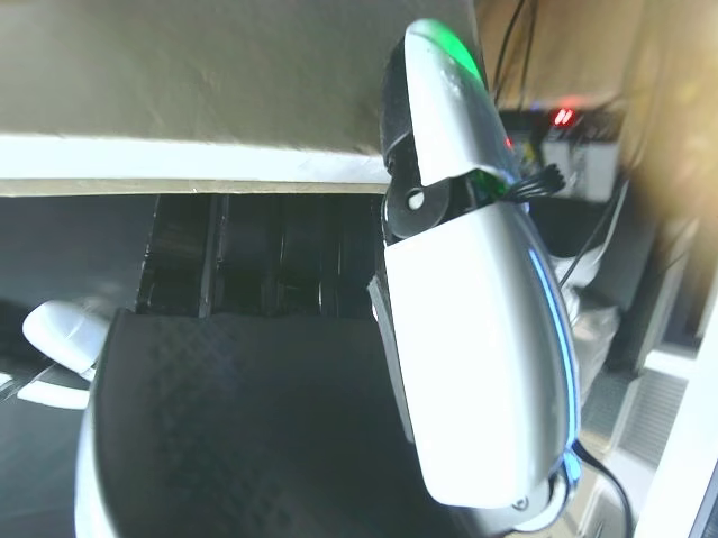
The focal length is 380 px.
The camera is separated from pixel (614, 19) by 49cm.
Measured from the camera, pixel (597, 66) is 48cm away.
The Euclidean distance from pixel (509, 27) to pixel (594, 27) measures 12cm.
Between pixel (594, 27) and pixel (509, 27), the one that lies farther from the camera is pixel (509, 27).
From the viewpoint of this photo, pixel (532, 65) is 54cm away.
Pixel (615, 114) sits 48cm from the camera.
Pixel (598, 87) has a depth from the camera of 48cm.
A straight line from pixel (597, 66) to pixel (614, 19) would be 7cm long.
